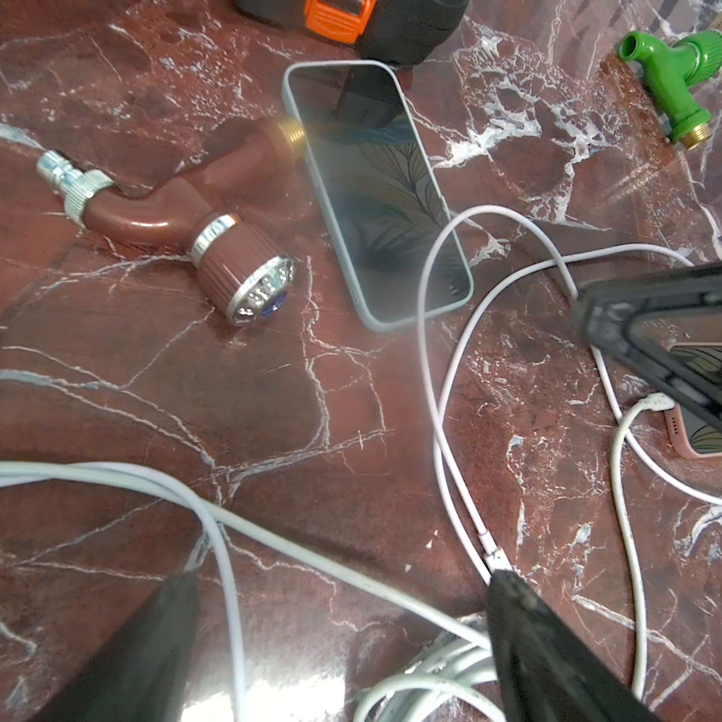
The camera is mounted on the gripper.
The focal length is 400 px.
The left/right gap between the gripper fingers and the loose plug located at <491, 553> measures 78 mm to the right.
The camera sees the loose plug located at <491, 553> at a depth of 206 mm.
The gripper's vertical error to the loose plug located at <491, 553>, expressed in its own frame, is 88 mm down.
